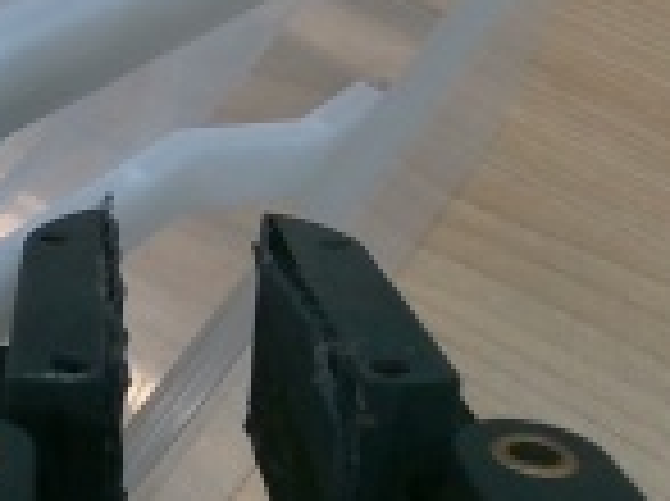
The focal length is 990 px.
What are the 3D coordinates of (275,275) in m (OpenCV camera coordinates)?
(-0.006, 0.002, 0.095)

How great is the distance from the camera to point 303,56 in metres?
0.25

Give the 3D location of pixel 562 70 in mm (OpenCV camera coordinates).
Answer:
(52, -43, 253)

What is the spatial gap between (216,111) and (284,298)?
15.5 centimetres

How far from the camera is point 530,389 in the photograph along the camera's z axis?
21.6cm

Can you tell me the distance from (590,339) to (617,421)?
1.8cm

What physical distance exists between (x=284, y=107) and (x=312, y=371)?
16.6 cm

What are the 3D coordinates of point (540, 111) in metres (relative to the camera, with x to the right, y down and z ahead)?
(0.046, -0.033, 0.248)

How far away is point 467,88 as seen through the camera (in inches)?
9.17

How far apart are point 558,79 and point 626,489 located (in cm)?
19.2

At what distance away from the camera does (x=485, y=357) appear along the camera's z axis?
219mm

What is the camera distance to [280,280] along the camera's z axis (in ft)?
0.31

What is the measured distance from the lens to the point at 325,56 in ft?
0.82

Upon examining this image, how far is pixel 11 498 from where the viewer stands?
0.06 metres

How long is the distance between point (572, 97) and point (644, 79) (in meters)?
0.02

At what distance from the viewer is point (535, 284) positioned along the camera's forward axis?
0.23 m

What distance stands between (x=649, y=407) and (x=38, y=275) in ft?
0.52

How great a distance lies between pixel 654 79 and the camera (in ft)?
0.83
